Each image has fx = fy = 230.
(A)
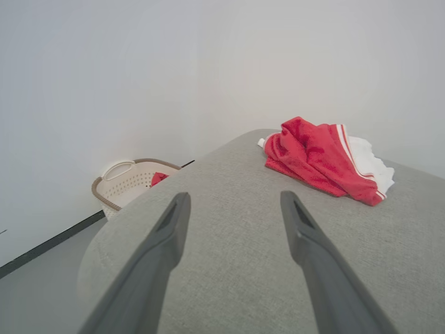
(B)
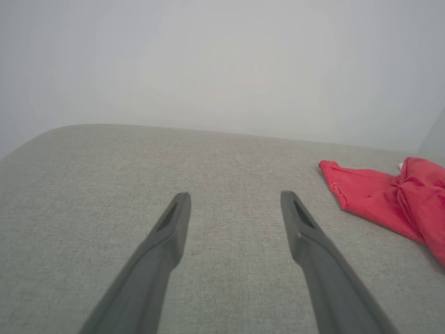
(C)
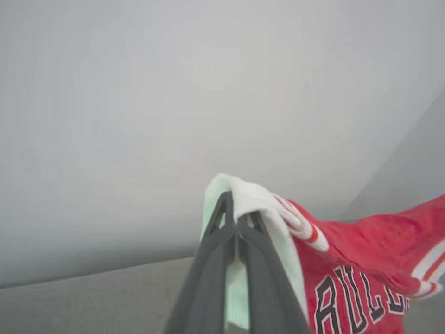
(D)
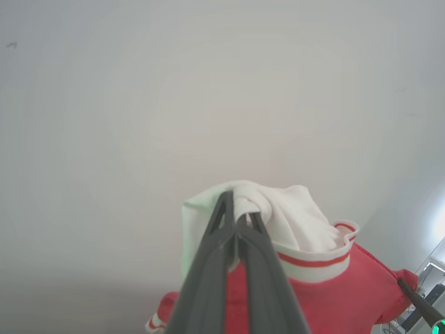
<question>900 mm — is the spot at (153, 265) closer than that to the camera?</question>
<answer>yes</answer>
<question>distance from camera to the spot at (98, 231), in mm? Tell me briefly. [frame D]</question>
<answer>322 mm from the camera.</answer>
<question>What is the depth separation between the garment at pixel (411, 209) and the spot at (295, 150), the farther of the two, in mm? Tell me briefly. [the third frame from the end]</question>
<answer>It's 170 mm deeper.</answer>
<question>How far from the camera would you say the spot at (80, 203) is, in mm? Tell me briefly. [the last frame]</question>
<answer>310 mm or so.</answer>
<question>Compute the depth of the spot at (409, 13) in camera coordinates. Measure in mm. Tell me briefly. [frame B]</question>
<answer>Roughly 512 mm from the viewpoint.</answer>
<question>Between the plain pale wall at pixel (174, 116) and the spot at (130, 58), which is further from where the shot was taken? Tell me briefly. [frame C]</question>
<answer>The plain pale wall at pixel (174, 116).</answer>
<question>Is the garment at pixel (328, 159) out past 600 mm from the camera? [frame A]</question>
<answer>no</answer>
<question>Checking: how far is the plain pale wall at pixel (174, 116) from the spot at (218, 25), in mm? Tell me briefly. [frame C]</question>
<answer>Best guess: 121 mm.</answer>
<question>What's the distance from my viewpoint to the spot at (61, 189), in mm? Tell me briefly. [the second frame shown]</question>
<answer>The spot at (61, 189) sits about 286 mm away.</answer>
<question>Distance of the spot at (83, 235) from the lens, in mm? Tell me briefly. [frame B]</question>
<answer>About 228 mm from the camera.</answer>
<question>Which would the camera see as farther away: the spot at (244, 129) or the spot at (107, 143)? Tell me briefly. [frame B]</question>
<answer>It would be the spot at (244, 129).</answer>
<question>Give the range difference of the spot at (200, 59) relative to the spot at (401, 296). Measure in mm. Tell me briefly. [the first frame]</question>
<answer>Roughly 644 mm farther from the camera.</answer>
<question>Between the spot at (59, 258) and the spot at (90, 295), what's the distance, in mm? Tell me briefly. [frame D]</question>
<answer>Close to 84 mm.</answer>
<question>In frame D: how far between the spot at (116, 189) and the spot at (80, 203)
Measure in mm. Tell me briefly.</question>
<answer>My estimate is 47 mm.</answer>
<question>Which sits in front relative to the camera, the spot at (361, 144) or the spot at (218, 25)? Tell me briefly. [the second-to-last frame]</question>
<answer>The spot at (218, 25), it seems.</answer>
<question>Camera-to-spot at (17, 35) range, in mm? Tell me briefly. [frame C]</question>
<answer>Depth: 218 mm.</answer>
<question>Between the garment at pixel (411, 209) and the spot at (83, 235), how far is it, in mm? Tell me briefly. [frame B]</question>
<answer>It's about 366 mm.</answer>
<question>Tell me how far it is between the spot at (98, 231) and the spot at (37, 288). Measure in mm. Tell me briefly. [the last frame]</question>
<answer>About 124 mm, straight-line.</answer>
